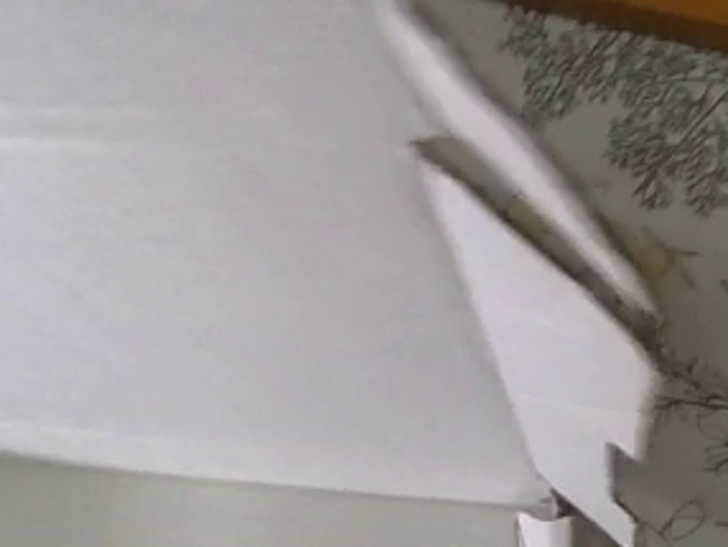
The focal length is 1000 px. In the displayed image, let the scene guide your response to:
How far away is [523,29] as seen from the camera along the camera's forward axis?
235 mm

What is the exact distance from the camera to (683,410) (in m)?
0.215

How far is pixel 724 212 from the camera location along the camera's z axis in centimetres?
21.7

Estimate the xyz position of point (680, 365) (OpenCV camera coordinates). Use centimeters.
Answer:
(7.1, 2.1, 21.6)

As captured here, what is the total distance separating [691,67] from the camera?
0.223 m

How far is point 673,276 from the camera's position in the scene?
8.62 inches

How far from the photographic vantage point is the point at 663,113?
0.224 meters

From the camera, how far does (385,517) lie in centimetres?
23.1

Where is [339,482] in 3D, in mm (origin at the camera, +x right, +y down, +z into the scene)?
(-5, 48, 229)

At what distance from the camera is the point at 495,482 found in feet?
0.690

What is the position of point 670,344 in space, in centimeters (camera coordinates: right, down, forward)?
(6.9, 1.6, 21.8)

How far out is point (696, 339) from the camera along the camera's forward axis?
216 mm
